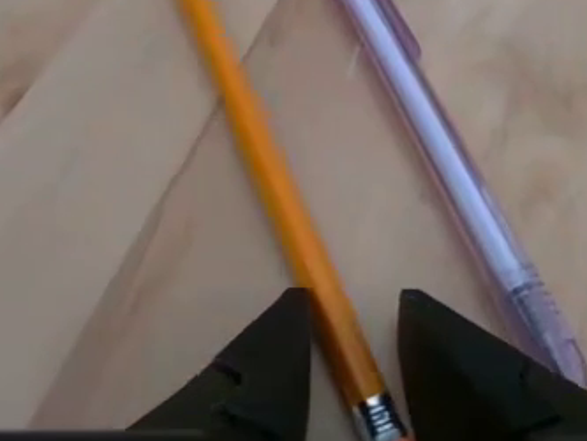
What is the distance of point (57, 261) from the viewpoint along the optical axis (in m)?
0.118

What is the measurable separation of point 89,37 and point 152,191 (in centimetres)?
5.2

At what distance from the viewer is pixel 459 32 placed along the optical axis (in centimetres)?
15.0

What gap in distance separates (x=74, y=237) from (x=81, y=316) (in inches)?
0.71

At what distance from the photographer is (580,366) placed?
0.106 m

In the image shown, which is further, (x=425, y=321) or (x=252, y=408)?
(x=425, y=321)

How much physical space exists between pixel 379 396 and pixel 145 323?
0.046 m

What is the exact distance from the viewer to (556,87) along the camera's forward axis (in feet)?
0.462

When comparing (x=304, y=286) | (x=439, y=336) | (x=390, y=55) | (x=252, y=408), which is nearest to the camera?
(x=252, y=408)

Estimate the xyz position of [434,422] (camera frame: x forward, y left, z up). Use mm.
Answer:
(85, -21, -30)

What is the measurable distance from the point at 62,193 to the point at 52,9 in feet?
0.196

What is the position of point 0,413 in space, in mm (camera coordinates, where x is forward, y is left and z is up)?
(103, 52, -35)

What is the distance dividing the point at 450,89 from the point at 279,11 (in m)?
0.050

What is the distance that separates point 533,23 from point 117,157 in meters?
0.114

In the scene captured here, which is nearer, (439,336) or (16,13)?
(439,336)

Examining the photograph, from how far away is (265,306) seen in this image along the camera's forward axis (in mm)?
113

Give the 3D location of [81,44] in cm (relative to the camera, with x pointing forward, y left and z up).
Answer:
(14.7, 5.4, 4.5)

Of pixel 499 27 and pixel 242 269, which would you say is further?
pixel 499 27

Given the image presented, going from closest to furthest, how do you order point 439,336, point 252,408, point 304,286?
point 252,408 < point 439,336 < point 304,286

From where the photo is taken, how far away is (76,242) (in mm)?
120

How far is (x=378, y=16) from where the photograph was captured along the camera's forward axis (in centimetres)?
14.6

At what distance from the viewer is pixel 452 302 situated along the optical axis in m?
0.113

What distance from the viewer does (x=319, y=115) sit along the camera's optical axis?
136 millimetres
